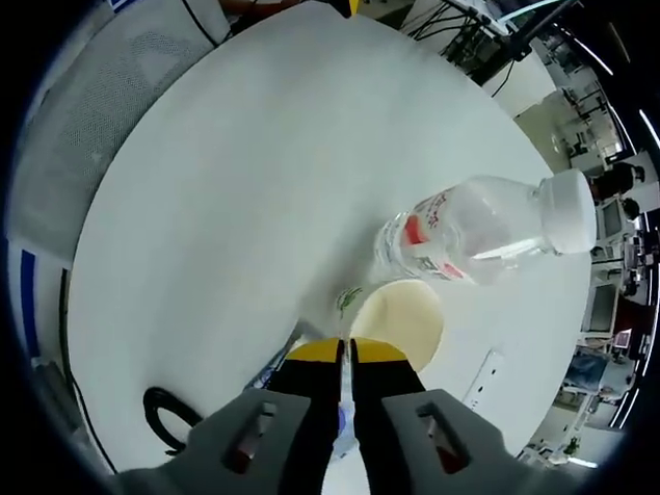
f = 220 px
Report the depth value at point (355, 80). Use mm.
Around 220 mm

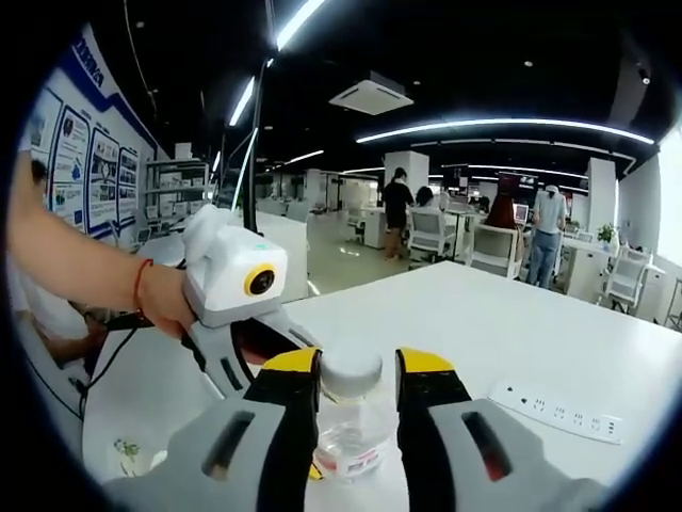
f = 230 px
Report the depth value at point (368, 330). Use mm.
Around 424 mm

